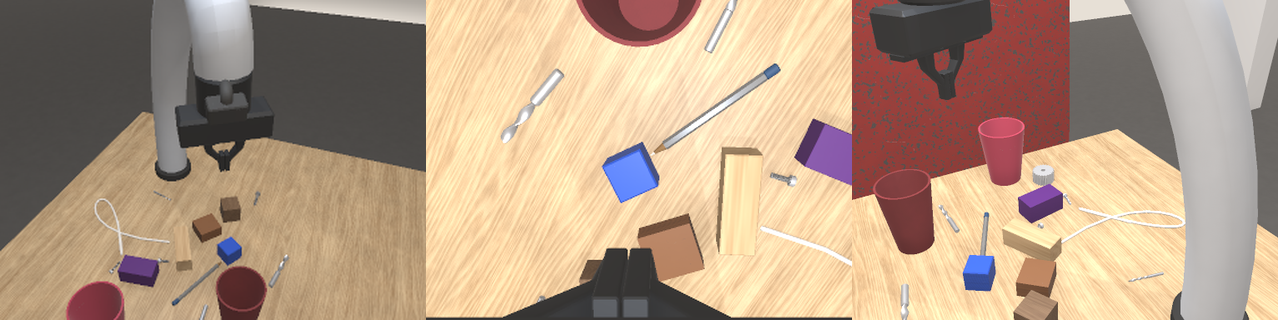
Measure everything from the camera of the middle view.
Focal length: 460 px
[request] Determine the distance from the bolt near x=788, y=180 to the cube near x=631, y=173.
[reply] 13.4 centimeters
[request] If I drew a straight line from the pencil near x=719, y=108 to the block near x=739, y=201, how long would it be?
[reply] 7.7 centimeters
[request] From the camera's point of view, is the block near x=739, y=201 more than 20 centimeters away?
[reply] yes
